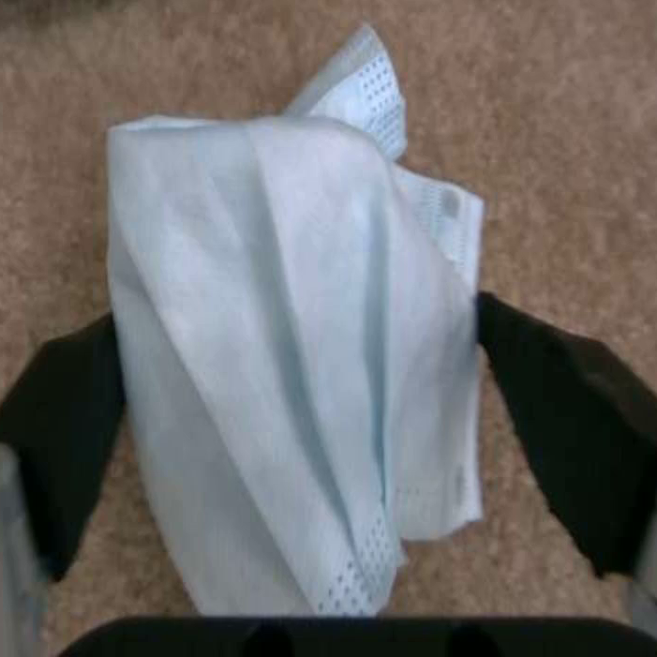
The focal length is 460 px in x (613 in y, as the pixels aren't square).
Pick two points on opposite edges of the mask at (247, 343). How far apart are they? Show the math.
Physical size ~ 8.8 cm
Edges: (119, 345), (475, 342)
Size in the image = sqrt((475 - 119)**2 + (345 - 342)**2) = 356 px
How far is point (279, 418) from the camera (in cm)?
9.8
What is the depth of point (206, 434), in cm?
9.9
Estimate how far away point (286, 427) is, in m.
0.099
